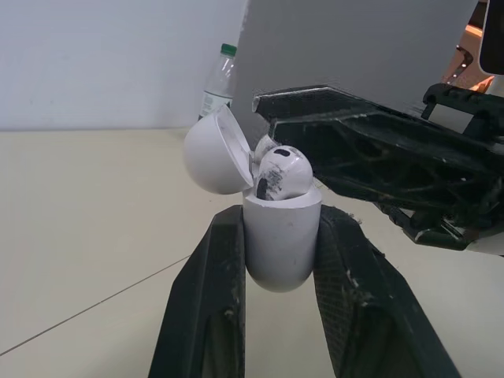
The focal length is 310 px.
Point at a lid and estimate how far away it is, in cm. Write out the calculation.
Location: (214, 153)
Opposite edges: (199, 120), (235, 192)
Span in the image = sqrt((235 - 199)^2 + (192 - 120)^2) = 80 px
Real span: about 2.0 cm
Depth = focal length * real span / span in the image = 310 * 2.0 / 80 = 7.8 cm
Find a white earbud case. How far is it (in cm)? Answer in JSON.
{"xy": [281, 237], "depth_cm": 7.4}
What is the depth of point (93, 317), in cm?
22.0
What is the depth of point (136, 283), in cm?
26.4
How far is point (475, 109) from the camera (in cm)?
9.6
